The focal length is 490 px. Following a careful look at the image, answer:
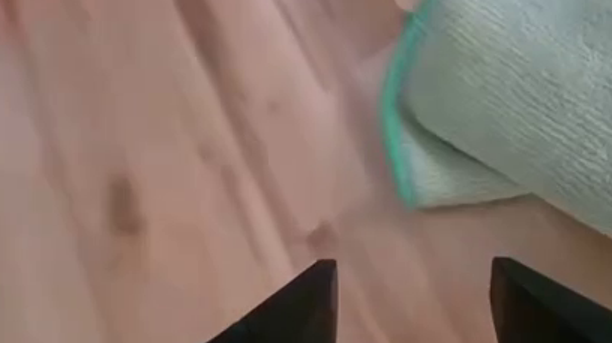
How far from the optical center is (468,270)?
0.16 meters

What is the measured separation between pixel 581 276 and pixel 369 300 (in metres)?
0.07

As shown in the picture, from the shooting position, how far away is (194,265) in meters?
0.21

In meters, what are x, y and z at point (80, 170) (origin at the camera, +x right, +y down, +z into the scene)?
(-0.110, 0.000, 0.257)

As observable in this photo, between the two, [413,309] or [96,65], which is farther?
[96,65]

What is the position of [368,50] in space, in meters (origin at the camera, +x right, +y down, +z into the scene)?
(0.026, -0.049, 0.200)

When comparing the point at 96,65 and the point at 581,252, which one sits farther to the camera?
the point at 96,65

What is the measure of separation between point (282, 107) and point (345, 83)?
0.03m

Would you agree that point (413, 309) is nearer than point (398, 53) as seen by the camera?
Yes

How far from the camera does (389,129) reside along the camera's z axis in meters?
0.18

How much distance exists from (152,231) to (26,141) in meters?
0.10

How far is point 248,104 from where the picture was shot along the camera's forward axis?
0.723ft

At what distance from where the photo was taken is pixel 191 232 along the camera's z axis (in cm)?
21.7

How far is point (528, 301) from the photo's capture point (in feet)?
0.26

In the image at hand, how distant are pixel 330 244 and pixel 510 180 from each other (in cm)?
7.1

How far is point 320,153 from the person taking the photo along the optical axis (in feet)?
0.65

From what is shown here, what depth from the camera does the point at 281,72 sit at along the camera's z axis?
0.710ft

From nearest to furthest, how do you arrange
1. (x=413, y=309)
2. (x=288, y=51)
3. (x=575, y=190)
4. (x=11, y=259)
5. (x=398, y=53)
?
(x=575, y=190), (x=413, y=309), (x=398, y=53), (x=288, y=51), (x=11, y=259)

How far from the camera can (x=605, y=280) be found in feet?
0.46

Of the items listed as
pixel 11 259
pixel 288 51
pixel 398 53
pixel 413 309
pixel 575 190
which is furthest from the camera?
pixel 11 259

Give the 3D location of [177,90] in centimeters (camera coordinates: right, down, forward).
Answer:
(-5.9, -3.8, 24.0)

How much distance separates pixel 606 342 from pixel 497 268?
3.6 centimetres

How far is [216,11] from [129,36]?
0.172 ft
